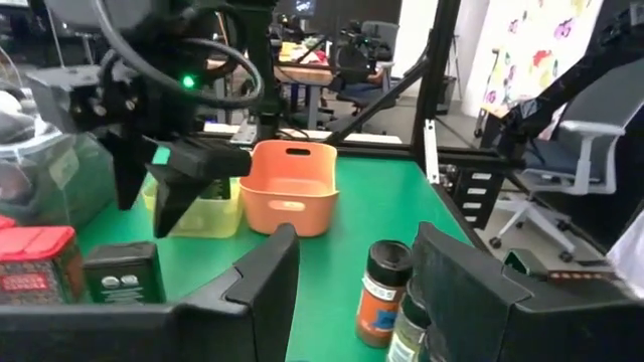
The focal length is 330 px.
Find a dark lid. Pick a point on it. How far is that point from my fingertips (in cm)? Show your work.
Where the fingertips would meet: at (355, 241), depth ≈ 11.0 cm
Dark lid: at (389, 252), depth ≈ 30.6 cm
Ahead = object depth − fingertip depth = 30.6 − 11.0 = 19.6 cm
Right of the fingertips ≈ 5.1 cm
Down from the fingertips ≈ 4.5 cm
Straight-line distance = √(ahead² + right² + down²) = √(19.6² + 5.1² + 4.5²) = 20.7 cm
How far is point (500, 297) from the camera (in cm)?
6.0
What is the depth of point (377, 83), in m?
2.95
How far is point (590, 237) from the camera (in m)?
2.18
